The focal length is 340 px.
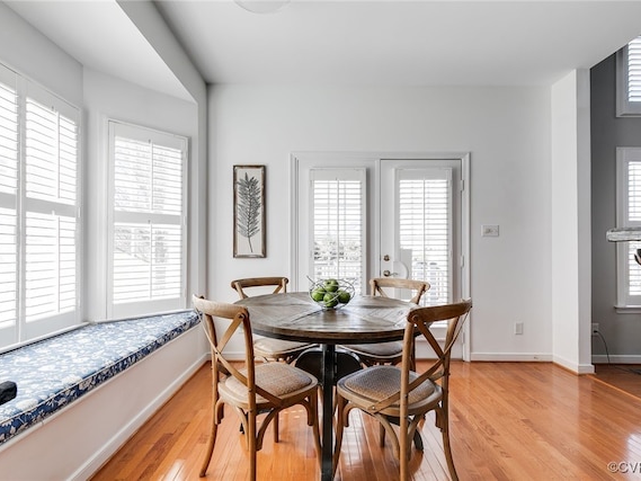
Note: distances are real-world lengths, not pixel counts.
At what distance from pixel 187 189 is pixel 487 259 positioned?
118 inches

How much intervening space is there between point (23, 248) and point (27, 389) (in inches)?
38.2

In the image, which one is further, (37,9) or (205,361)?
(205,361)

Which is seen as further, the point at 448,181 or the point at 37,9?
the point at 448,181

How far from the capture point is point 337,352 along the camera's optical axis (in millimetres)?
2062

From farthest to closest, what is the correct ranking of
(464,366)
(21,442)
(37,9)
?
(464,366) → (37,9) → (21,442)

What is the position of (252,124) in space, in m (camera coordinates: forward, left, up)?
(3.44, 0.68, 1.16)

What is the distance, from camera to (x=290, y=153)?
3.43 metres

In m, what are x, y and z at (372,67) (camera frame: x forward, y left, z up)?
(3.12, -0.47, 1.57)

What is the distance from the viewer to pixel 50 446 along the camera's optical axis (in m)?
1.49

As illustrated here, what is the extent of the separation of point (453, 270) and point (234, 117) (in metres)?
2.68

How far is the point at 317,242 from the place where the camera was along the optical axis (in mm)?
3435

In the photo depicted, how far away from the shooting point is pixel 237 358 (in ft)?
11.2

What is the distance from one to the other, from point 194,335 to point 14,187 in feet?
5.82

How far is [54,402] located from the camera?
1442 millimetres

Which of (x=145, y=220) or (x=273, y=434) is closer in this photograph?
(x=273, y=434)

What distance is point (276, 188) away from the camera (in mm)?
3436

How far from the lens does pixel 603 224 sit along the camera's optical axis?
136 inches

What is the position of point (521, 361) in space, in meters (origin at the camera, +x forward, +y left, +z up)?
(3.45, -2.00, -1.20)

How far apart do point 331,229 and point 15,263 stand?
2390mm

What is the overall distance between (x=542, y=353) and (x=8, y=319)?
170 inches

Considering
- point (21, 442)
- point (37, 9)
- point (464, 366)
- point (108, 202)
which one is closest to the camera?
point (21, 442)

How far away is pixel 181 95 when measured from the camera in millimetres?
3019
